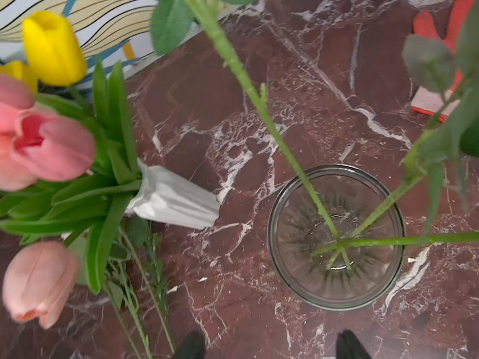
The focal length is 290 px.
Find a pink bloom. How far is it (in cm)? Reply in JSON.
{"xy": [39, 280], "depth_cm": 16.6}
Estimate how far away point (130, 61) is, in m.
0.607
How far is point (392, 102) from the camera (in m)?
0.444
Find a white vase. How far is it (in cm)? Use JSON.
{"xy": [170, 200], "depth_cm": 33.5}
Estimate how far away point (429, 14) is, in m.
0.452
